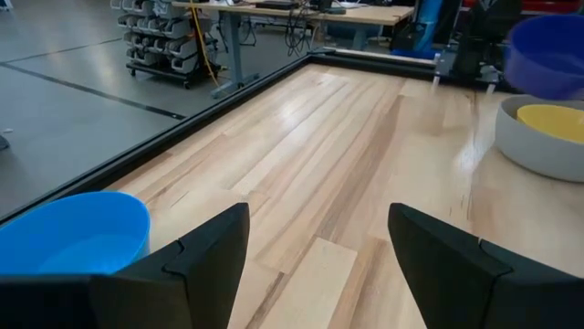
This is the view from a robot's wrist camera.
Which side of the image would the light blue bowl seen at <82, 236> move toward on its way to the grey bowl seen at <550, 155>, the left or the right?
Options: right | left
right
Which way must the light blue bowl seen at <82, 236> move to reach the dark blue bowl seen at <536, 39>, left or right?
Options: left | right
right
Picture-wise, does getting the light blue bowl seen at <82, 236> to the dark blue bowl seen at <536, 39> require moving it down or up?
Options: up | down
up
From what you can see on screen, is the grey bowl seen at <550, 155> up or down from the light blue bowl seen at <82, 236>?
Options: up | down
up
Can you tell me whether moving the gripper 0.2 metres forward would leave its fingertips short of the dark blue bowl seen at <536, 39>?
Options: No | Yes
Yes
